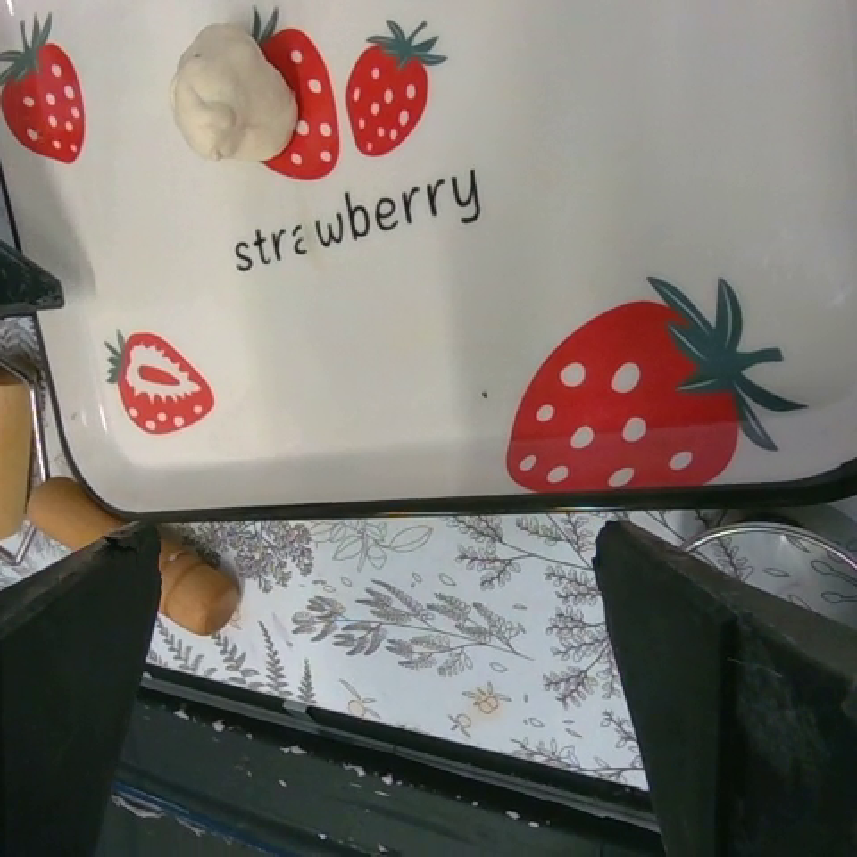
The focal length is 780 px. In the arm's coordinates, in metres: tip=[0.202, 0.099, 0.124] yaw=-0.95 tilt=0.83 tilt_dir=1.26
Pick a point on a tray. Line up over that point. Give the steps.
Tray: at (609, 293)
Spot straight below the gripper: (587, 418)
Offset right in the image ≈ 0.005 m
Offset up in the image ≈ 0.040 m
Image right, in the arm's axes = (cos(yaw), sin(yaw)) = (cos(-0.95), sin(-0.95)) = (0.582, -0.813)
Image up, in the arm's axes = (-sin(yaw), cos(yaw)) = (0.813, 0.582)
Move = offset right * image right + offset up * image up = 0.005 * (0.582, -0.813) + 0.040 * (0.813, 0.582) = (0.035, 0.019) m
Goal = tip + move = (0.202, 0.099) + (0.035, 0.019) = (0.237, 0.118) m
Length of the move = sqrt(0.035^2 + 0.019^2) = 0.040 m
Lined up to begin with (within 0.02 m)? 0.040 >= 0.02, so no
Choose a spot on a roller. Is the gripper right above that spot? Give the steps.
Roller: at (199, 590)
Spot straight below the gripper: (587, 418)
Offset right in the image ≈ -0.160 m
Offset up in the image ≈ -0.090 m
Image right, in the arm's axes = (cos(yaw), sin(yaw)) = (cos(-0.95), sin(-0.95)) = (0.582, -0.813)
Image up, in the arm's axes = (-sin(yaw), cos(yaw)) = (0.813, 0.582)
Move = offset right * image right + offset up * image up = -0.160 * (0.582, -0.813) + (-0.090) * (0.813, 0.582) = (-0.166, 0.078) m
Goal = tip + move = (0.202, 0.099) + (-0.166, 0.078) = (0.036, 0.177) m
Length of the move = sqrt((-0.166)^2 + 0.078^2) = 0.183 m
Lined up (within 0.02 m)? 0.183 >= 0.02, so no
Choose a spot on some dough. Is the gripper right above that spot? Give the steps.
Dough: at (231, 93)
Spot straight below the gripper: (587, 418)
Offset right in the image ≈ -0.115 m
Offset up in the image ≈ 0.104 m
Image right, in the arm's axes = (cos(yaw), sin(yaw)) = (cos(-0.95), sin(-0.95)) = (0.582, -0.813)
Image up, in the arm's axes = (-sin(yaw), cos(yaw)) = (0.813, 0.582)
Move = offset right * image right + offset up * image up = -0.115 * (0.582, -0.813) + 0.104 * (0.813, 0.582) = (0.018, 0.154) m
Goal = tip + move = (0.202, 0.099) + (0.018, 0.154) = (0.220, 0.253) m
Length of the move = sqrt(0.018^2 + 0.154^2) = 0.155 m
Lined up (within 0.02 m)? 0.155 >= 0.02, so no
